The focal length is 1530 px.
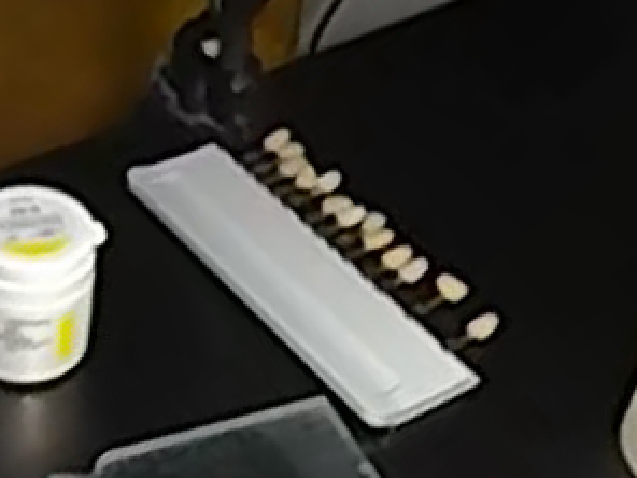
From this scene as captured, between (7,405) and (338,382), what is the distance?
114 mm

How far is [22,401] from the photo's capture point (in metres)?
0.51

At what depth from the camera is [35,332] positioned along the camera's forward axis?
50.0cm

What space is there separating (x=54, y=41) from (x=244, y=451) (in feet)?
1.20

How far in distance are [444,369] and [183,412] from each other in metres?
0.10

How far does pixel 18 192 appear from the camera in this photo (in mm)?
513

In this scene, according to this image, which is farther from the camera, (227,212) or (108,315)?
(227,212)

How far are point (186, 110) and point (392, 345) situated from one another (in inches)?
6.12

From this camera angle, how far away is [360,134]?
0.65 m

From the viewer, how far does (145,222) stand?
22.91 inches

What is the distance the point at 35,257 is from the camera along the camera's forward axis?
0.49 metres

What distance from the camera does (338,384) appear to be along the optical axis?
21.12 inches

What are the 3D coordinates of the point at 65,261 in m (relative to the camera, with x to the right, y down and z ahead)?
(-0.083, 0.008, 0.498)

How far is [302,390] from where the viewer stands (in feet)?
1.75

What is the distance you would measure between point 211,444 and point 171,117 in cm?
18.7

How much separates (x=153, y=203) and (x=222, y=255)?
1.40 inches

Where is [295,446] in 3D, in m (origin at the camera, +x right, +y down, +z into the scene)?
(-0.008, 0.069, 0.513)

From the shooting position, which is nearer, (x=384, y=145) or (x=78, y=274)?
(x=78, y=274)

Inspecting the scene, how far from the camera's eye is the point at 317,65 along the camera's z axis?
698 mm

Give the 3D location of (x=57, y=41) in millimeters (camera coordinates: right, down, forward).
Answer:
(-140, -105, 806)

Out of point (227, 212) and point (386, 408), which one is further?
point (227, 212)
